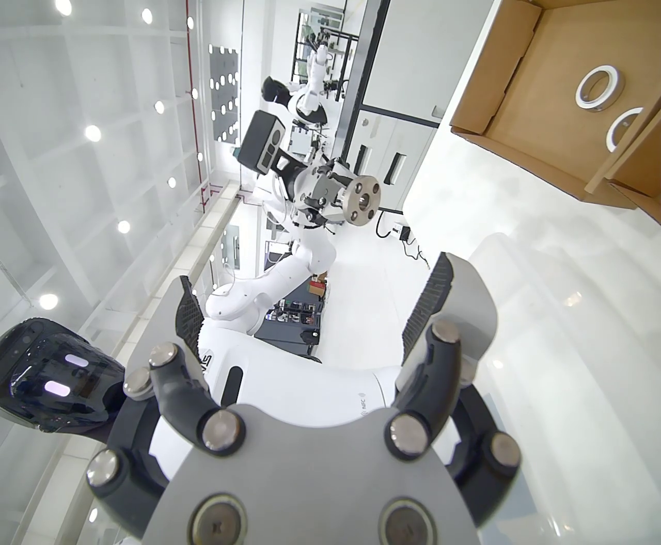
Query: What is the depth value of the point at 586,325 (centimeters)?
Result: 24 cm
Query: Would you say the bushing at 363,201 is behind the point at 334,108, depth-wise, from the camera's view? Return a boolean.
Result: false
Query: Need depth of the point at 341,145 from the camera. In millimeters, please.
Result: 935 mm
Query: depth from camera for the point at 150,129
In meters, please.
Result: 4.82 m
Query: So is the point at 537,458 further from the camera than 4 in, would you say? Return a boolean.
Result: true
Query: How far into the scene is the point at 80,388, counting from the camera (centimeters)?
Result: 40 cm
